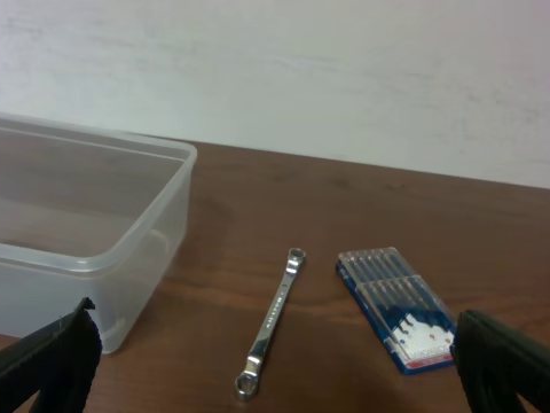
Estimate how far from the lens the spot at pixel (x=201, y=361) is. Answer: Around 27.6 centimeters.
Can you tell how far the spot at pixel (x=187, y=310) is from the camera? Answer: Around 31.6 centimeters.
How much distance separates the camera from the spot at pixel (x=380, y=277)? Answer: Around 36.4 centimeters.
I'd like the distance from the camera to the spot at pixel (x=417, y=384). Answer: Around 28.1 centimeters.
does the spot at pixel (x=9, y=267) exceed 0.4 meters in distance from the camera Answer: No.
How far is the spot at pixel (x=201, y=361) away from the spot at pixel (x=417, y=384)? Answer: Around 16.4 centimeters.
